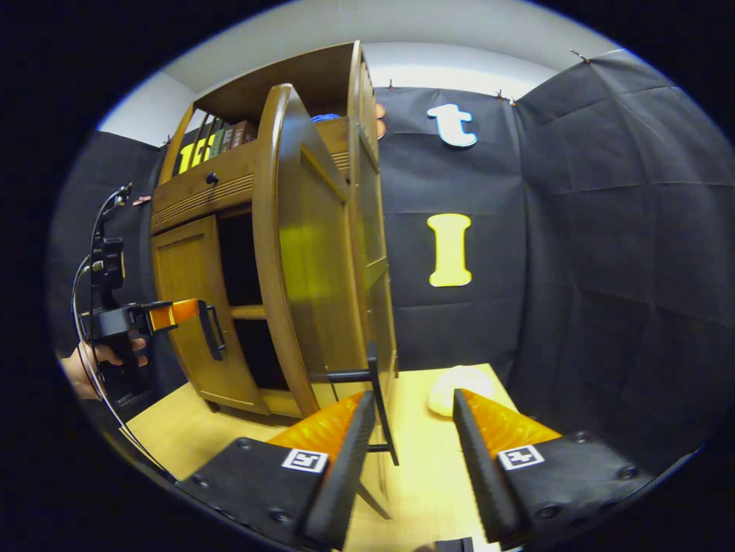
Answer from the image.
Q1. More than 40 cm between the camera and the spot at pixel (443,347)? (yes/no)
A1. yes

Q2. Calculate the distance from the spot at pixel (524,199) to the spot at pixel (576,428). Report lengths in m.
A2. 1.166 m

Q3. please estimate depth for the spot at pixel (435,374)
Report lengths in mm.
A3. 754 mm

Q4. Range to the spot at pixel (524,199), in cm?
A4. 88.8 cm

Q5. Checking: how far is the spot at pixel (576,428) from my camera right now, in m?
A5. 0.515 m

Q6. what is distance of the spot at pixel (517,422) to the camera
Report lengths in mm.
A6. 75 mm

